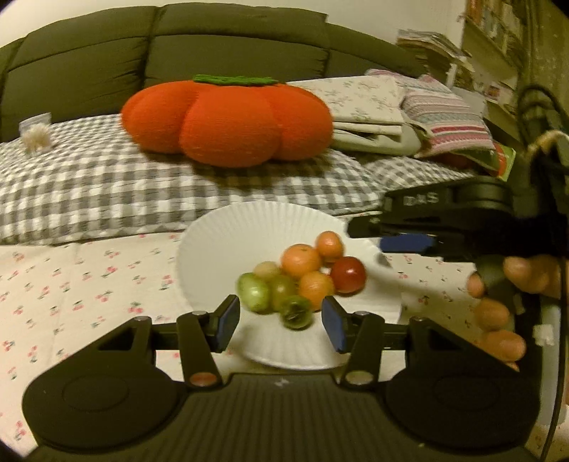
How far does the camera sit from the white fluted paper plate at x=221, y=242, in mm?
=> 256 mm
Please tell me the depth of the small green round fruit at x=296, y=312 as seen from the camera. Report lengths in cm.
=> 19.4 cm
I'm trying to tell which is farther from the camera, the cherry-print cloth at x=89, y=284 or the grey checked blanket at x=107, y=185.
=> the grey checked blanket
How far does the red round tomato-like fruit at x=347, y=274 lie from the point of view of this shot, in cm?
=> 22.9 cm
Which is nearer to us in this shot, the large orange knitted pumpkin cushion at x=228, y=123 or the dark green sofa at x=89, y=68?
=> the large orange knitted pumpkin cushion
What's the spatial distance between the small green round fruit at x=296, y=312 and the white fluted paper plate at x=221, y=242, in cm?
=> 10.7 cm
